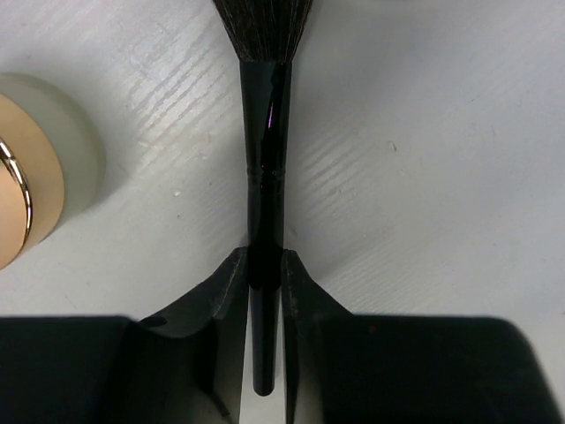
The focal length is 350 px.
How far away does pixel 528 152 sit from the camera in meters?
0.138

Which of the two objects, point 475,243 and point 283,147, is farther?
point 475,243

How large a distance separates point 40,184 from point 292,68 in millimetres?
86

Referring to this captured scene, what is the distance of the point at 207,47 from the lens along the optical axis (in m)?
0.115

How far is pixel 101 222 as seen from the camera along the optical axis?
137 mm

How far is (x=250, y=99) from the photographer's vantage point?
0.112 meters

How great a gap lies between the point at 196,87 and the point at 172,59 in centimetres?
1.2

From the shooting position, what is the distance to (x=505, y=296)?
0.544 ft

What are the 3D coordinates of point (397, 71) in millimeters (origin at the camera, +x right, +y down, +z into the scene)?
(42, -52, 123)

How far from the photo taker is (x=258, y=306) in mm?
143

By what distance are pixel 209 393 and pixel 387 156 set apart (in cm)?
10.6

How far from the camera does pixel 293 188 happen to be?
13.7 cm

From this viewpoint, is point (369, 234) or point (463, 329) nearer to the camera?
point (463, 329)

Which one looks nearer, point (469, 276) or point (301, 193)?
point (301, 193)

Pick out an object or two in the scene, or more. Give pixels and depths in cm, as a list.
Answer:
- black brush (266, 133): 11.6 cm
- gold-tan jar (26, 168): 8.8 cm

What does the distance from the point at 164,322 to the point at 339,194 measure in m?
0.089

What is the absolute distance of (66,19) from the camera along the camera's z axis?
4.32 inches

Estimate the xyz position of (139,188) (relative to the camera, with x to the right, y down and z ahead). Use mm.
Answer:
(-54, -11, 133)
